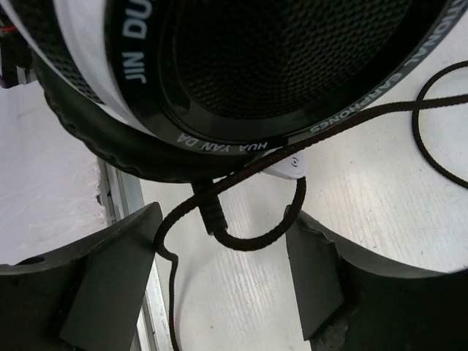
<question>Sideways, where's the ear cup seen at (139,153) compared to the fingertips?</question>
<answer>The left/right displacement of the ear cup seen at (139,153) relative to the tool tip is 22mm left.</answer>
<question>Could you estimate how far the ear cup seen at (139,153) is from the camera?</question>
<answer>The ear cup seen at (139,153) appears at a camera distance of 87mm.</answer>
